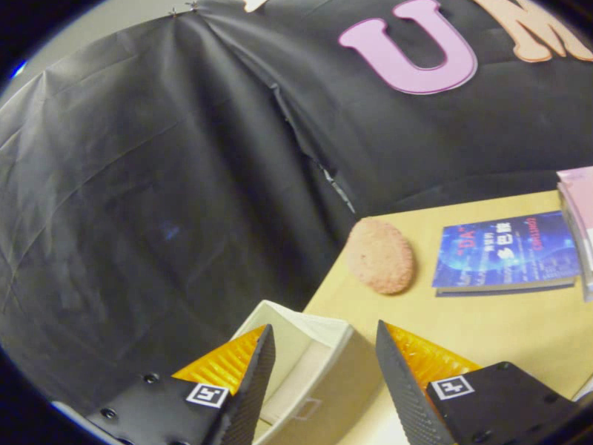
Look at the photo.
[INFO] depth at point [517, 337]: 18.9cm
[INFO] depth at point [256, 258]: 70.3cm
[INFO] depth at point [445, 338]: 27.6cm
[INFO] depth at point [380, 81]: 52.6cm
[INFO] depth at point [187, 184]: 61.5cm
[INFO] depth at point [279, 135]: 73.8cm
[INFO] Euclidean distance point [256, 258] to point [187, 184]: 31.4cm
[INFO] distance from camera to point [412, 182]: 66.7cm
